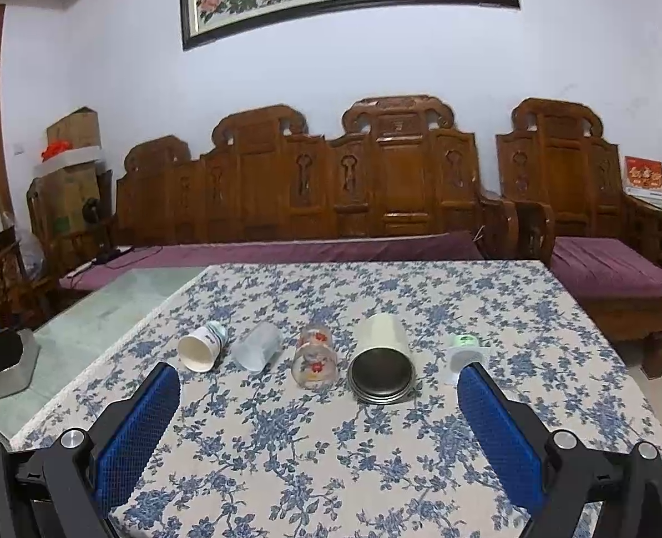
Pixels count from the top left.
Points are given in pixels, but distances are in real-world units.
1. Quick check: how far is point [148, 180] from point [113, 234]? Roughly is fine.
About 45 centimetres
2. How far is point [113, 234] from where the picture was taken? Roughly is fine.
About 193 centimetres
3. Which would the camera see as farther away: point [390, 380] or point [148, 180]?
Point [148, 180]
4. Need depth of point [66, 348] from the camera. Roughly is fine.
About 62 centimetres
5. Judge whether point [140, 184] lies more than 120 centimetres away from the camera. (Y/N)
Y
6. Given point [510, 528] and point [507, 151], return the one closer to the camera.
Point [510, 528]
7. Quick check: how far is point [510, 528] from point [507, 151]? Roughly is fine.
About 155 centimetres
